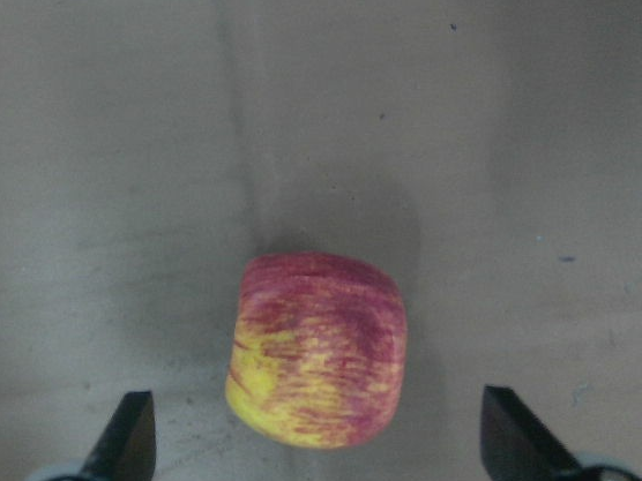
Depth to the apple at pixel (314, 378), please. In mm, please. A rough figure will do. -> roughly 180 millimeters
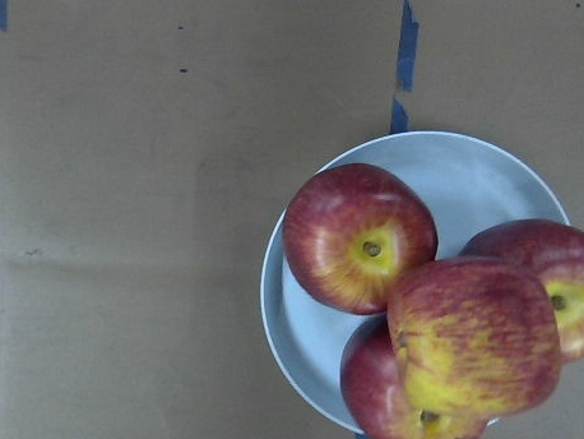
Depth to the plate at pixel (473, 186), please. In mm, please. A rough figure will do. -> roughly 347 millimeters
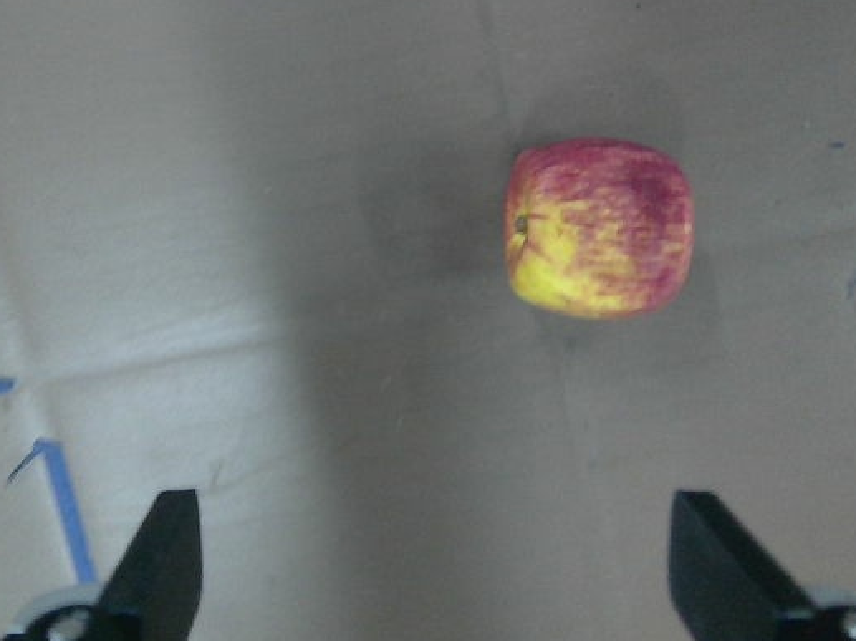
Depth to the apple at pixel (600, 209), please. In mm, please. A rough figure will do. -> roughly 284 millimeters
